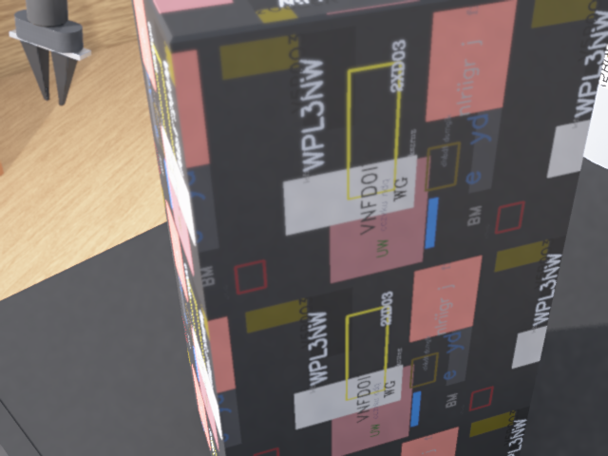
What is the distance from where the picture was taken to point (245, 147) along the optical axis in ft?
0.504

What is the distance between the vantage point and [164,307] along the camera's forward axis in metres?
0.318

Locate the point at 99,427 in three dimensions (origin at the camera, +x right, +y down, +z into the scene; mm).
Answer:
(-70, 68, 270)

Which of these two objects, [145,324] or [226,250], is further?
[145,324]

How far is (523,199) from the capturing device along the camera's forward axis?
0.186 m

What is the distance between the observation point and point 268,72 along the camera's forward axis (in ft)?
0.479

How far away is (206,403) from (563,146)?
0.398ft

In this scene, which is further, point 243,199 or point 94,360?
point 94,360

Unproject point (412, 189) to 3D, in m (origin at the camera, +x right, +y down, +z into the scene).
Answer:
(0.024, -0.008, 0.173)

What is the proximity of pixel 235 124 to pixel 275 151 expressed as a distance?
0.011 metres

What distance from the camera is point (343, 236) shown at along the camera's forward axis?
0.572ft

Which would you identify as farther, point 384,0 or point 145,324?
point 145,324

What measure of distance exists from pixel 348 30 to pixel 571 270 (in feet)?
0.712

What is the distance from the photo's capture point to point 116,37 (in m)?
3.726

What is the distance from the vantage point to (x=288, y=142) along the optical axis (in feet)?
0.512

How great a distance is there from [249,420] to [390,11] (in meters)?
0.107

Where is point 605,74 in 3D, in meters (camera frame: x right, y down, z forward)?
(0.142, -0.072, 0.372)

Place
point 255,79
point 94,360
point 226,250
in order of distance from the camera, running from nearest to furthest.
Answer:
1. point 255,79
2. point 226,250
3. point 94,360

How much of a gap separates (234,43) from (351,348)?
0.087m

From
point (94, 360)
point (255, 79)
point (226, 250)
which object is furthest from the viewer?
point (94, 360)

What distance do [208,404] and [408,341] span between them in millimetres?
61

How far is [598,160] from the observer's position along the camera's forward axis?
15.49 inches

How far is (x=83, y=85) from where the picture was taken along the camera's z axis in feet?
11.205
